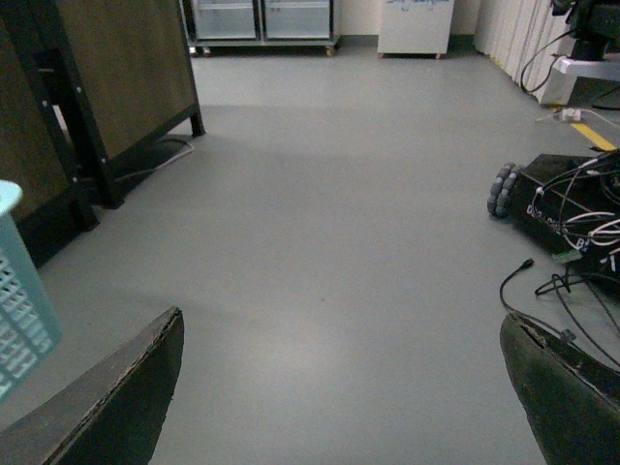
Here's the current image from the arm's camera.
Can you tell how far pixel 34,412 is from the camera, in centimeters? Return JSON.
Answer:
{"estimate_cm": 6.5}
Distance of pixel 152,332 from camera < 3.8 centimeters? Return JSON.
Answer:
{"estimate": false}
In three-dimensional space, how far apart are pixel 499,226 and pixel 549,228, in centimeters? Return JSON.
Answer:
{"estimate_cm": 17.3}
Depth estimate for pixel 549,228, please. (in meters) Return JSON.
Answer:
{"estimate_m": 0.924}
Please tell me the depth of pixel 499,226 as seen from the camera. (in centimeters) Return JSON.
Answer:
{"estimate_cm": 109.2}
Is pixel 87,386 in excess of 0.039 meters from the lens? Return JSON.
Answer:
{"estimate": true}
